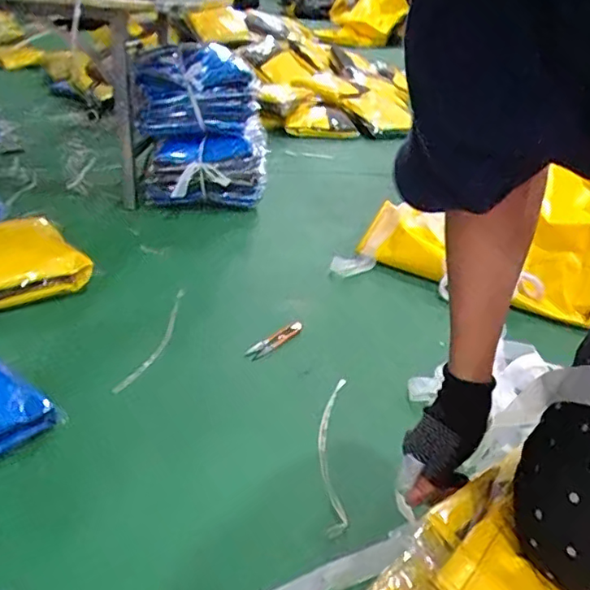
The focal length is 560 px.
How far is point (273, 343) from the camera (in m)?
0.904
